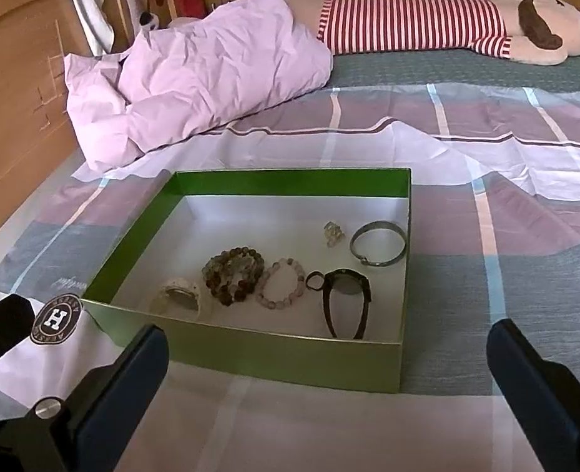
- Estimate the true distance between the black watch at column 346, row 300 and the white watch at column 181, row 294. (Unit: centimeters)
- ~15.3 cm
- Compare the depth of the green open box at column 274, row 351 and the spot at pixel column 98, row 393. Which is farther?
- the green open box at column 274, row 351
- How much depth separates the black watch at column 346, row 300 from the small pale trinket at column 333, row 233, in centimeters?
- ~7.1 cm
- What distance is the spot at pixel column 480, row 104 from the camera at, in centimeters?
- ~59.2 cm
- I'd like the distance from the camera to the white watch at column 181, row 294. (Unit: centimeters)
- ~35.2 cm
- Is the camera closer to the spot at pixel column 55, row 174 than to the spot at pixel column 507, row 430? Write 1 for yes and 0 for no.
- 0
